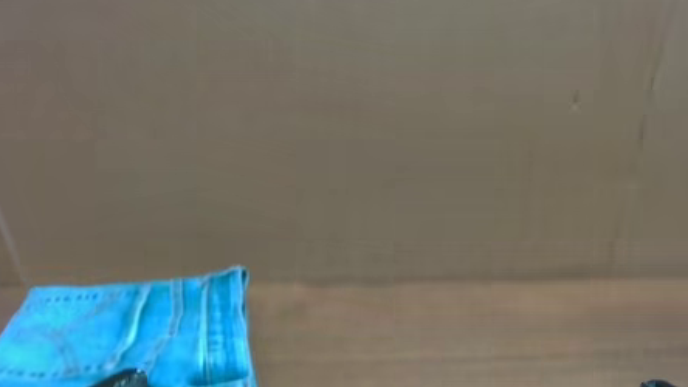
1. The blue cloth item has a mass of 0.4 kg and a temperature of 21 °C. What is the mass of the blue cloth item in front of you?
The blue cloth item has a mass of 0.4 kg.
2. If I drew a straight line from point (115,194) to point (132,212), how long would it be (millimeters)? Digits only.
30
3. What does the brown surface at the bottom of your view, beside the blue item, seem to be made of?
It seems to be made of wood.
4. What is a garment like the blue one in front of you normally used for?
Wearing as clothing
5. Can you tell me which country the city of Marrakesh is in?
Marrakesh is in Morocco.
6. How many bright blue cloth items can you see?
I can see one bright blue cloth item.
